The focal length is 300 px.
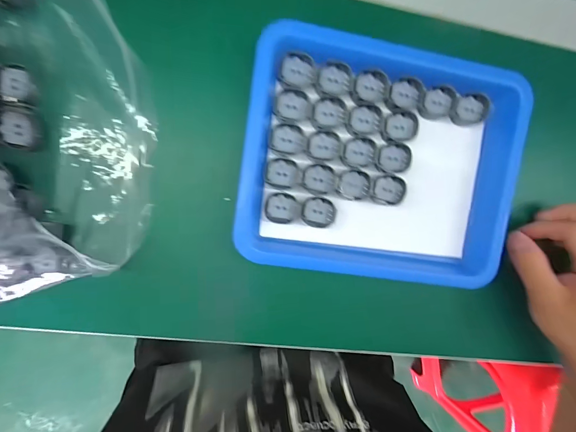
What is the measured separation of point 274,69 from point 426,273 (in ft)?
0.661

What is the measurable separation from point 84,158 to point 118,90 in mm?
57

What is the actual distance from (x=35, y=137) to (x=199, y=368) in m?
0.218

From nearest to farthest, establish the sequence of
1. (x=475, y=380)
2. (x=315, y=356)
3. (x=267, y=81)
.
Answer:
(x=267, y=81) → (x=315, y=356) → (x=475, y=380)

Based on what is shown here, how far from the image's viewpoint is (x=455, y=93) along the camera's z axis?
0.241m

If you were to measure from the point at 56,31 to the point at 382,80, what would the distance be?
0.239 m

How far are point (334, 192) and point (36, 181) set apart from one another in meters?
0.224

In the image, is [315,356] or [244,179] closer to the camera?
[244,179]

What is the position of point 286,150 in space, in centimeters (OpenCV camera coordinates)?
(0.0, -5.1, 24.0)

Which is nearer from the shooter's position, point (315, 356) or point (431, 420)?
point (315, 356)

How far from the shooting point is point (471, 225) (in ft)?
0.852

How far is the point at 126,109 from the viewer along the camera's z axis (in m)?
0.235

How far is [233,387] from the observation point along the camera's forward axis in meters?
0.275

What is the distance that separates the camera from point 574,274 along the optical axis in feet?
0.726

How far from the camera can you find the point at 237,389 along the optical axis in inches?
10.73

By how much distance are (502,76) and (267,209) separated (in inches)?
8.59

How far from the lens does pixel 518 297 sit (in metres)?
0.251

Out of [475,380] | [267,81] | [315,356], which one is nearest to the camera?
[267,81]

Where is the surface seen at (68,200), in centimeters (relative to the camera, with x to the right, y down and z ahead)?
(-16.6, -1.2, 23.9)

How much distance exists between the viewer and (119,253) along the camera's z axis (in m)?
0.242

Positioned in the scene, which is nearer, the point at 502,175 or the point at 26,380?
the point at 502,175

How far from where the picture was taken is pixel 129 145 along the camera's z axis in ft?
0.786

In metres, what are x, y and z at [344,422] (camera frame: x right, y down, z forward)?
(0.048, 0.174, 0.249)
